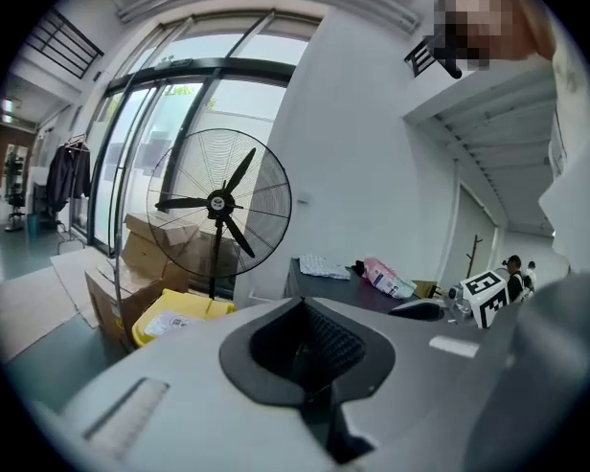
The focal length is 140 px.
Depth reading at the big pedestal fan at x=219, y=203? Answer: Roughly 61.8 cm from the viewpoint.
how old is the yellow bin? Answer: i can't tell its age from the photo.
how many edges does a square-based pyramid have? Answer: a square-based pyramid has eight edges.
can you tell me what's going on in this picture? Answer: it's a fisheye view of a bright indoor space with a big black fan by tall glass doors, cardboard boxes, a yellow bin, a dark table with packages on it, and a few people partly in view.
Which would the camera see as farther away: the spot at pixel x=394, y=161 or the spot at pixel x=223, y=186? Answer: The farther one is the spot at pixel x=394, y=161.
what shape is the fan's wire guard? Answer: round, like a circle
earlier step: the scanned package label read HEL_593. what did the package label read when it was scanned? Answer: HEL_593
